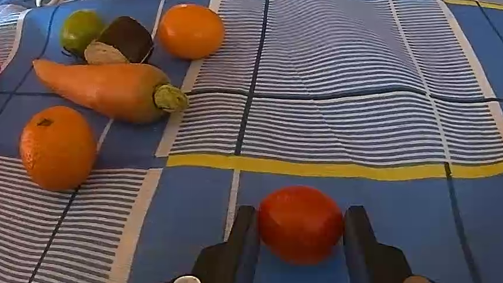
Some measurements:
Q1. Wider than 10 millimetres? I mean the red tomato located at <300, 222>.
A1. yes

Q2. What is the true 3D distance from the red tomato located at <300, 222> to the small orange located at <55, 145> in mm? Reply in plain English.
A2. Close to 110 millimetres.

Q3. How much distance separates the camera from the green fruit located at <81, 26> in mm? Reply in plain English.
A3. Close to 202 millimetres.

